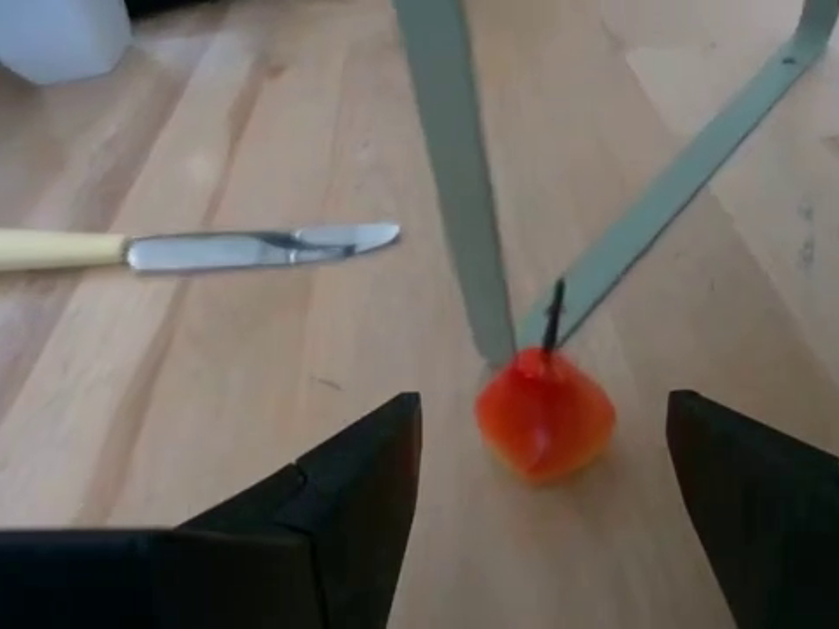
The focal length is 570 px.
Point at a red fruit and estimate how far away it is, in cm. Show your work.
Pixel: (546, 411)
Edge pixels: (500, 373), (589, 461)
Size in pixels = sqrt((589 - 500)^2 + (461 - 373)^2) = 125 px
Physical size ≈ 2.8 cm
Depth = focal length * physical size / size in pixels = 570 * 2.8 / 125 = 12.8 cm
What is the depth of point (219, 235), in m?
0.216
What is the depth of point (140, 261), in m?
0.211
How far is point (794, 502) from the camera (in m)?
0.069
